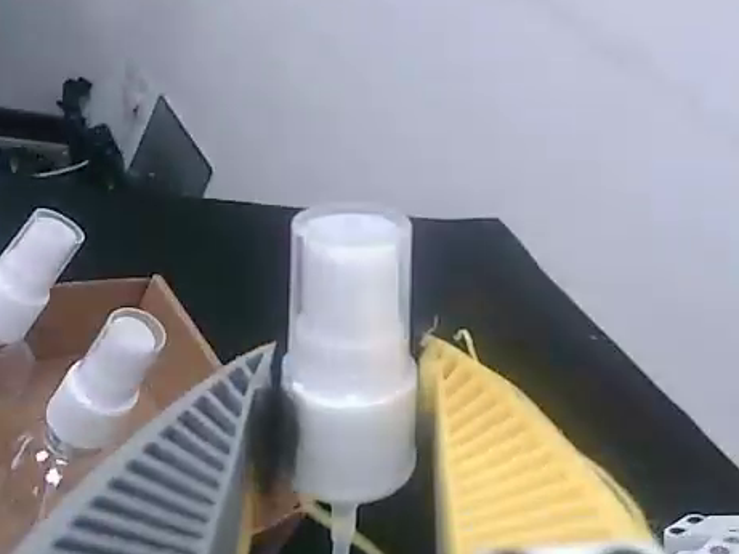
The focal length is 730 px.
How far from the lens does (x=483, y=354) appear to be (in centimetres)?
61.6

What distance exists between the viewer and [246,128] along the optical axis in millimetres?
1185

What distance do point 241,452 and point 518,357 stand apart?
21.98 inches

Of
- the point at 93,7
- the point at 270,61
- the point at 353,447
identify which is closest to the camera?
the point at 353,447

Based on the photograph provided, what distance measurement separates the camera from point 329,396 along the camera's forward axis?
0.389 feet

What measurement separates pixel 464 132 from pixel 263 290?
43.5 cm

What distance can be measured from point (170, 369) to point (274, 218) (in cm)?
27.7

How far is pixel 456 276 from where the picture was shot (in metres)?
0.711

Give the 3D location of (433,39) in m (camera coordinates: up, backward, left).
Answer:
(0.301, -0.904, -0.081)

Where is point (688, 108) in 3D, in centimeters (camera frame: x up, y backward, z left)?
(16.4, -69.7, -31.0)

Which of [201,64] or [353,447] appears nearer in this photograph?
[353,447]

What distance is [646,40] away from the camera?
717 mm

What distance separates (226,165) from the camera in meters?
1.231

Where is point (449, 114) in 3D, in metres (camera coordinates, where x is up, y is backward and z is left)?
(0.204, -0.901, -0.101)

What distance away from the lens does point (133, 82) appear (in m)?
1.328

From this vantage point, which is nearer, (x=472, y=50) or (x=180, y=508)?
(x=180, y=508)

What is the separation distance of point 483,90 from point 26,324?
27.59 inches

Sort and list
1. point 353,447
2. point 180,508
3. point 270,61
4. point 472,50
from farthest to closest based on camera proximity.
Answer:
point 270,61, point 472,50, point 353,447, point 180,508

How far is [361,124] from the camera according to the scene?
1.005 meters

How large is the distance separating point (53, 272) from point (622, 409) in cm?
53.5

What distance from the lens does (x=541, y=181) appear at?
0.824 meters

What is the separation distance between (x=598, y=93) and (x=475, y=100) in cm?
16.1
